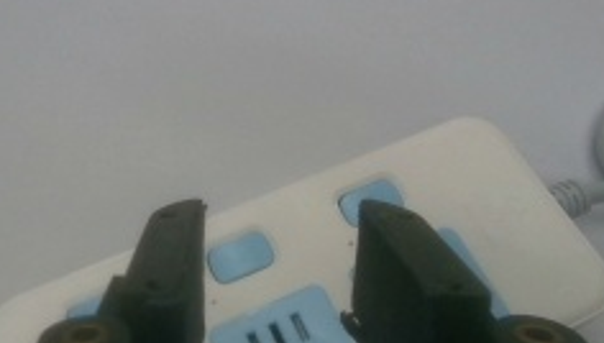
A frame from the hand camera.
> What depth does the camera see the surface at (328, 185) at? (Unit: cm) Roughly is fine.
17 centimetres.
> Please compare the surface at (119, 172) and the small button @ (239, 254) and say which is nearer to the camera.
The small button @ (239, 254).
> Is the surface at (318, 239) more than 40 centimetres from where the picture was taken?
Nope.
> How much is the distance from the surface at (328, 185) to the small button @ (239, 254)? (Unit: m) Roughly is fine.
0.04 metres.
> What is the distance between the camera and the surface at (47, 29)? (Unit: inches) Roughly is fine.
9 inches.
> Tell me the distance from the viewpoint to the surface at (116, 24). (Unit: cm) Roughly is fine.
24 centimetres.
